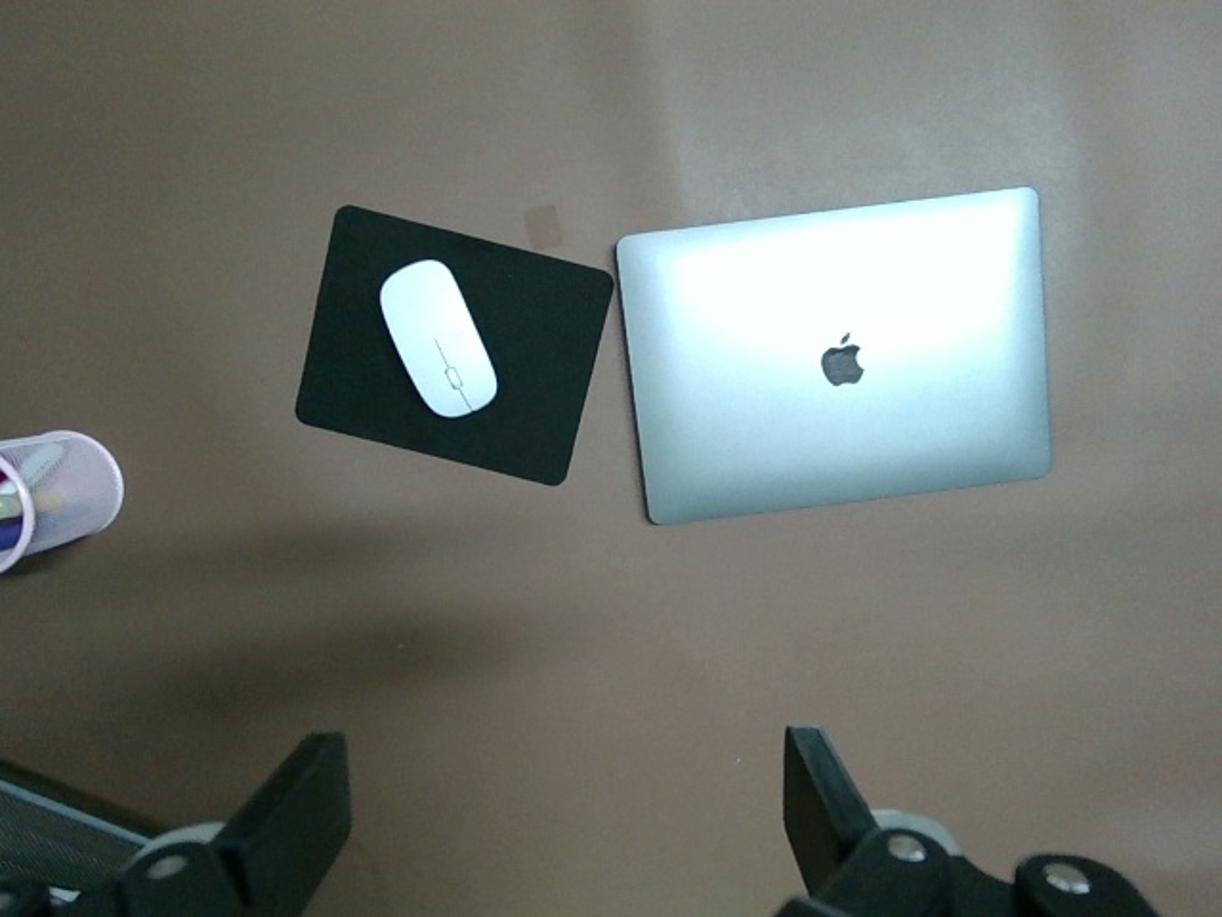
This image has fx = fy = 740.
Q: Estimate the distance between the camera and the laptop.
A: 53.6 centimetres.
Q: What is the maximum extent of the laptop?
A: 30.0 centimetres.
Q: The laptop — how wide is it in reality?
A: 20.9 centimetres.
